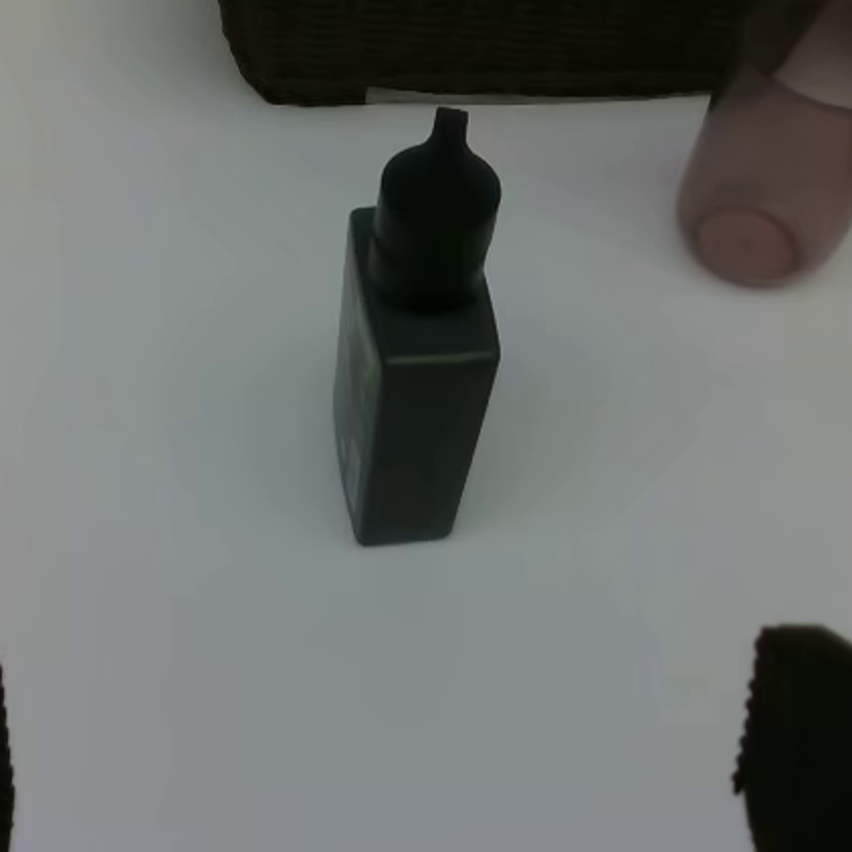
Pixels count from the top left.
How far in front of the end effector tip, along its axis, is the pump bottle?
roughly 20.4 centimetres
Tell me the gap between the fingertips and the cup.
roughly 35.8 centimetres
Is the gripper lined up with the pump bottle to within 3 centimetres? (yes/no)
no
